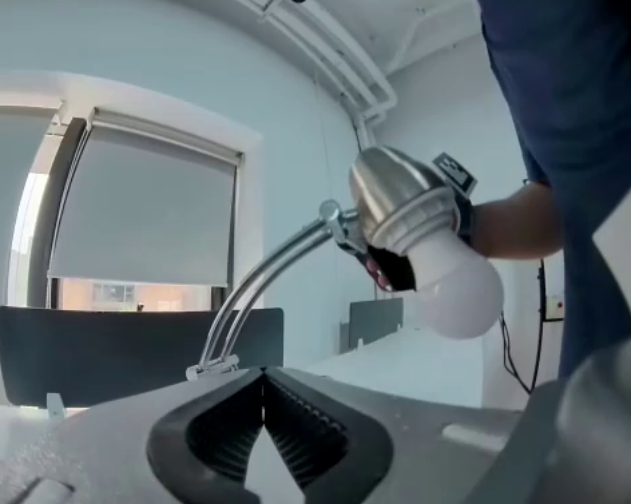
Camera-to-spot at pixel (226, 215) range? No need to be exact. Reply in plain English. Roughly 0.88 m from the viewpoint.
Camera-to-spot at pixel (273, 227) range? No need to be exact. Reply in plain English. Roughly 0.81 m from the viewpoint.
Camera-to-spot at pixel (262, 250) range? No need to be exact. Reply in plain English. Roughly 0.75 m from the viewpoint.
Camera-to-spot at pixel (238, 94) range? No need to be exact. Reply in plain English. Roughly 0.80 m from the viewpoint.
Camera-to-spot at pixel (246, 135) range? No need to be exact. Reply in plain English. Roughly 0.84 m from the viewpoint.
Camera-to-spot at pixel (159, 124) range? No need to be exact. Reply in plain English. Roughly 0.63 m from the viewpoint.
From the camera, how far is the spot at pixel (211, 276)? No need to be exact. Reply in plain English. I'd estimate 0.78 m.
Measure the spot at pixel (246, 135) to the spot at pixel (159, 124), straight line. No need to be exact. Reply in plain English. ~0.39 m
